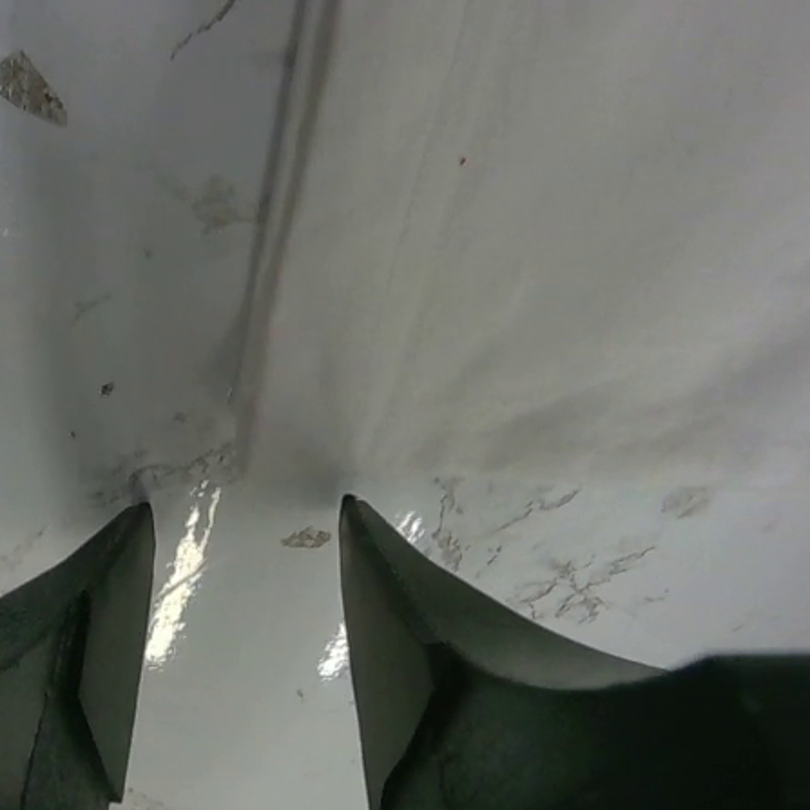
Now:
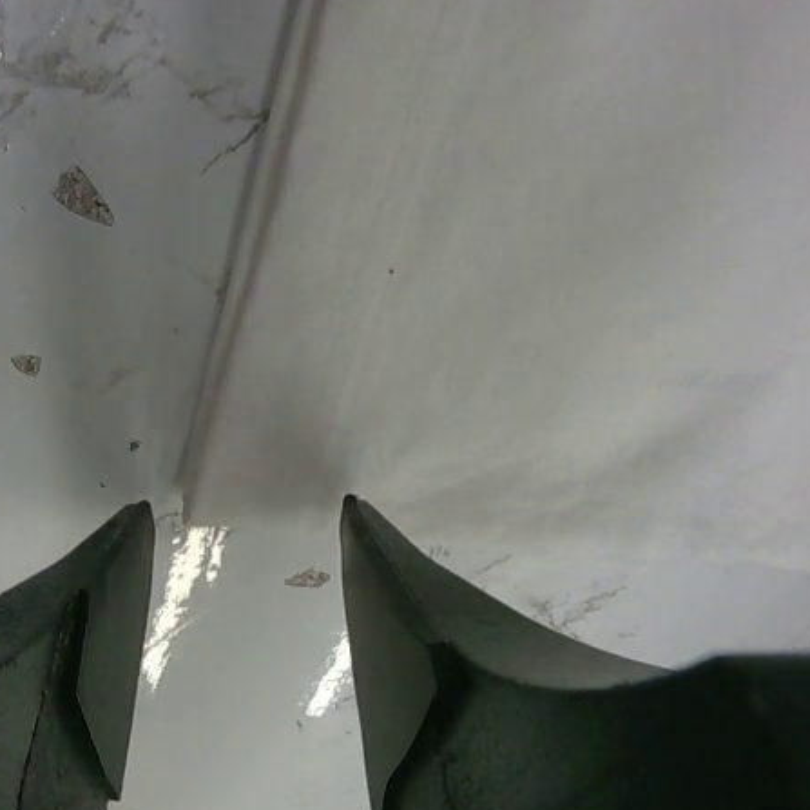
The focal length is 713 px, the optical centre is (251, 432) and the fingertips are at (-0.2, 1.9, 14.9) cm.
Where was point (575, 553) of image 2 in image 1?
[603, 509]
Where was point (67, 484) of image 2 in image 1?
[34, 435]
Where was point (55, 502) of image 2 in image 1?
[22, 455]
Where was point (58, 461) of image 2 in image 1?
[23, 407]
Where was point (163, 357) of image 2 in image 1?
[136, 286]
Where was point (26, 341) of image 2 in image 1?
out of view
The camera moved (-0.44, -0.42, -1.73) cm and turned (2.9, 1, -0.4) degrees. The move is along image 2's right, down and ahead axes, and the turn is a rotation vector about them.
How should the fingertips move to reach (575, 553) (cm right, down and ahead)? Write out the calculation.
Match in image 1: (603, 509)
Lens distortion: small
Corrected for the turn = (603, 509) rotated by (-2.9, -1, 0.4) degrees = (589, 547)
Shift in x = 589 - 575 = 14 px
Pixels from centre = 589 - 251 = 338 px
Depth = (focal length * move right - pixels from centre * move ahead) / shift = (713 * (-0.44) - 338 * (-1.73)) / 14 = (-313.72 - (-584.74)) / 14 = 271.02 / 14 = 19.4 cm
Right of the camera = (x - centre x) * depth / focal length = (575 - 251) * 19.4 / 713 = 8.8 cm
Down from the camera = (y - centre y) * depth / focal length = (553 - 432) * 19.4 / 713 = 3.3 cm
Offset = (right, down, depth) - fingertips = (8.8, 3.3, 19.4) - (-0.2, 1.9, 14.9) = (9.0, 1.4, 4.5) cm
Between the fingers? no
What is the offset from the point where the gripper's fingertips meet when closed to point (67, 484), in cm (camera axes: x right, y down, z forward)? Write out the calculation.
Match in image 1: (34, 435)
Lens distortion: small
Corrected for the turn = (34, 435) rotated by (-2.9, -1, 0.4) degrees = (20, 470)
Shift in x = 20 - 67 = -47 px
Pixels from centre = 20 - 251 = -231 px
Depth = (focal length * move right - pixels from centre * move ahead) / shift = (713 * (-0.44) - (-231) * (-1.73)) / (-47) = (-313.72 - 399.63) / (-47) = -713.35 / (-47) = 15.2 cm
Right of the camera = (x - centre x) * depth / focal length = (67 - 251) * 15.2 / 713 = -3.9 cm
Down from the camera = (y - centre y) * depth / focal length = (484 - 432) * 15.2 / 713 = 1.1 cm
Offset = (right, down, depth) - fingertips = (-3.9, 1.1, 15.2) - (-0.2, 1.9, 14.9) = (-3.7, -0.8, 0.3) cm
Between the fingers? maybe
